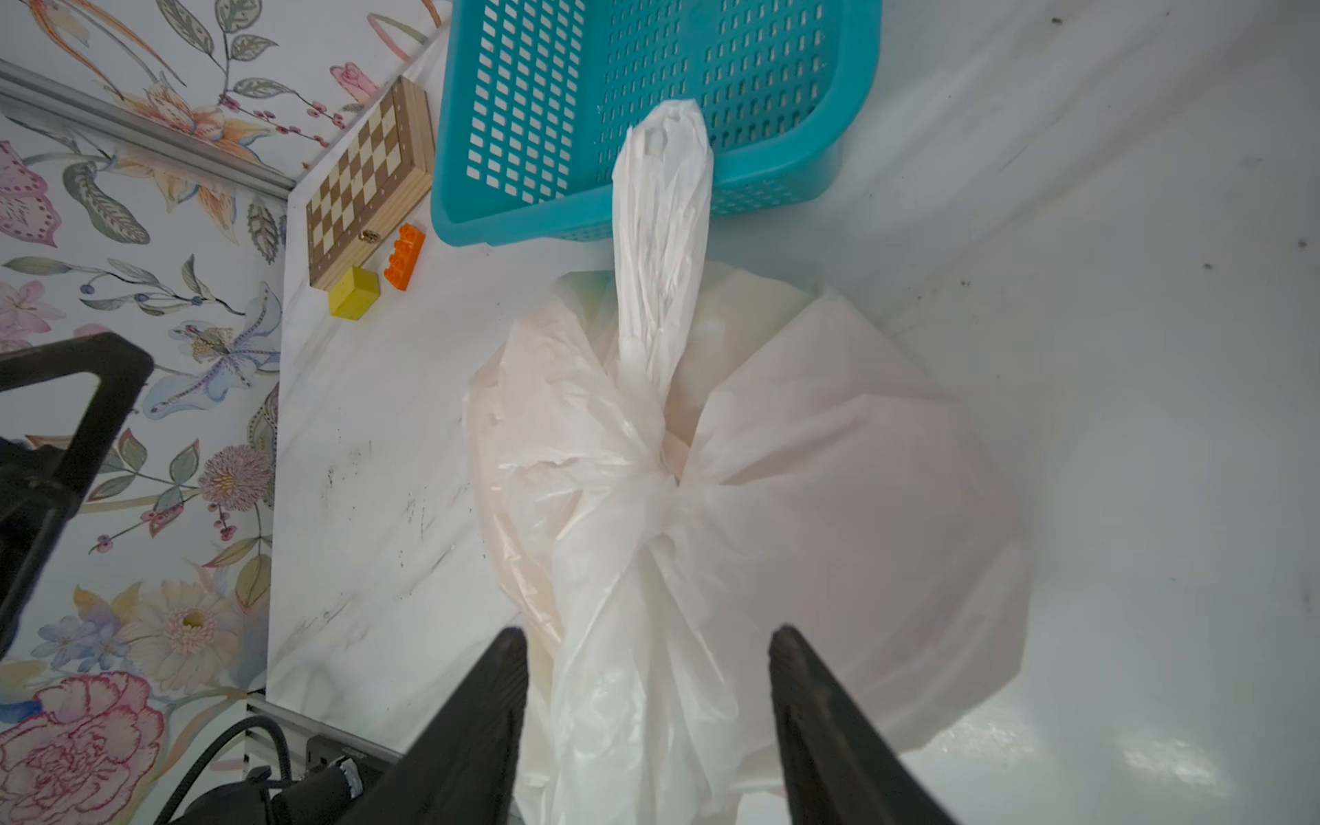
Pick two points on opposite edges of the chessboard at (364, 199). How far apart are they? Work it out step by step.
Actual size ~ 25.2 cm
Edges: (309, 277), (428, 111)
Size in pixels = sqrt((428 - 309)**2 + (277 - 111)**2) = 204 px
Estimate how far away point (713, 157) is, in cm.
18.4
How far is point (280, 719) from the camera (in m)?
0.571
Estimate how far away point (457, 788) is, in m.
0.063
